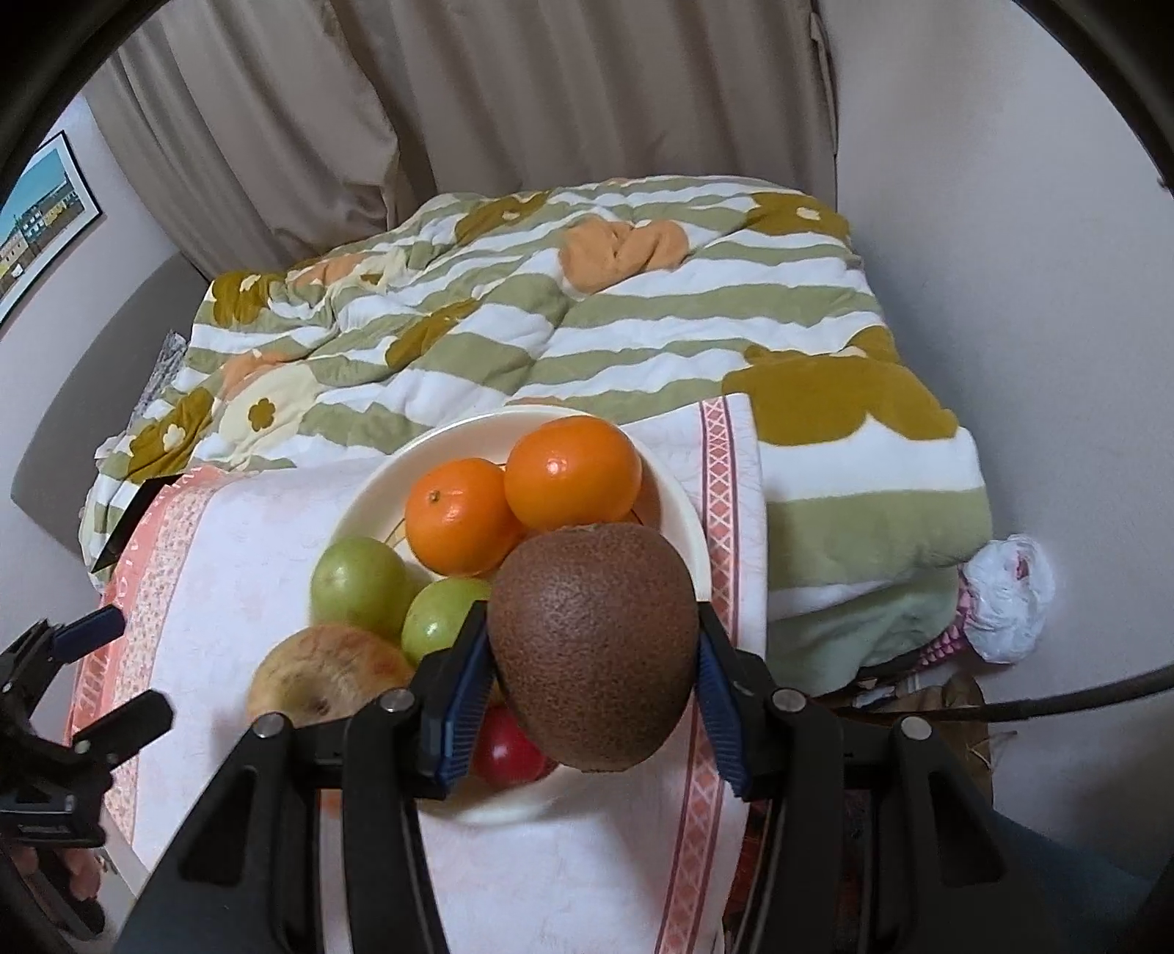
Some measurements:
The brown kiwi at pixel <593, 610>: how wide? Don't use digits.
Five centimetres.

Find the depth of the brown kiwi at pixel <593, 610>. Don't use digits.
Nine centimetres.

